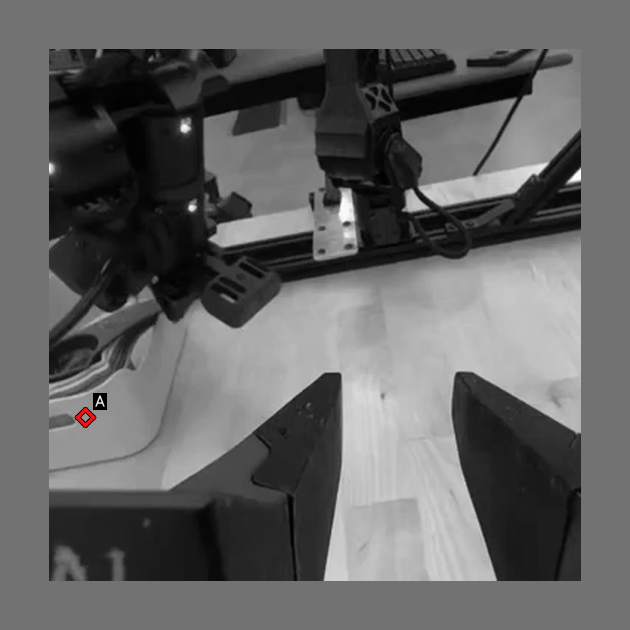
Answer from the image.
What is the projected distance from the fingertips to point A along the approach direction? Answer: about 20.3cm
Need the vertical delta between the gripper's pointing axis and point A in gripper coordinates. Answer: 12.9cm down
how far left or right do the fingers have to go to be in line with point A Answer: 20.5cm to the left
